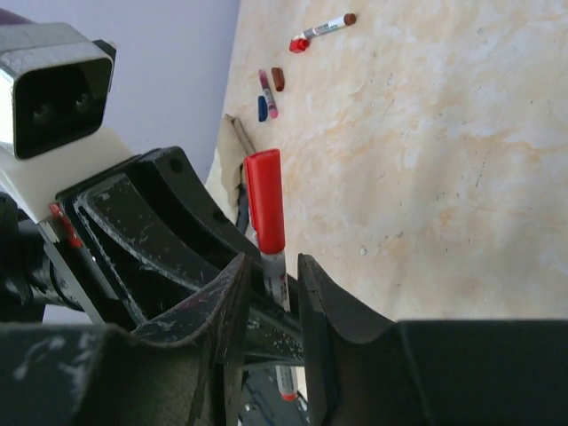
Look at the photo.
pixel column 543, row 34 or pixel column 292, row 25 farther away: Pixel column 292, row 25
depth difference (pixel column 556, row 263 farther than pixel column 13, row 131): 48 mm
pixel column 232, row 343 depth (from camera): 94 mm
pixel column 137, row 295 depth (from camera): 147 mm
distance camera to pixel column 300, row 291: 127 mm
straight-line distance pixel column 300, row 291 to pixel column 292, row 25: 449 mm
